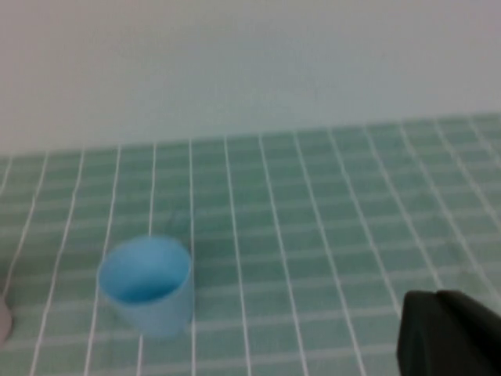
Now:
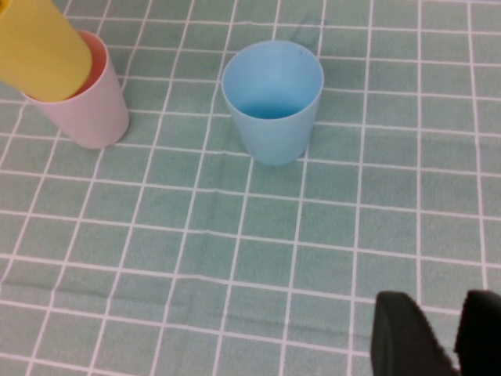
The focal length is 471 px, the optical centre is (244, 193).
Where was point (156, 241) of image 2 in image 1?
out of view
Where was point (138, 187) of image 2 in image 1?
out of view
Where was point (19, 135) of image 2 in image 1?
out of view
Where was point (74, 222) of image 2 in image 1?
out of view
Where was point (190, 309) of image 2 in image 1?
out of view
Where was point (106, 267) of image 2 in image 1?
out of view
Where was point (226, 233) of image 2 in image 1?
out of view
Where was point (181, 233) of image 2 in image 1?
out of view
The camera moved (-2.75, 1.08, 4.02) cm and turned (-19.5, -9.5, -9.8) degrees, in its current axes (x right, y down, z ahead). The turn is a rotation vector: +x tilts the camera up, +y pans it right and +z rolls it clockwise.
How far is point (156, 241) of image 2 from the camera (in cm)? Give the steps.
Match in image 1: out of view, so can't triangulate
Depth by eye ≈ 40.6 cm
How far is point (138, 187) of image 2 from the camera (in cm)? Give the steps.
Match in image 1: out of view, so can't triangulate
Depth by eye ≈ 43.1 cm
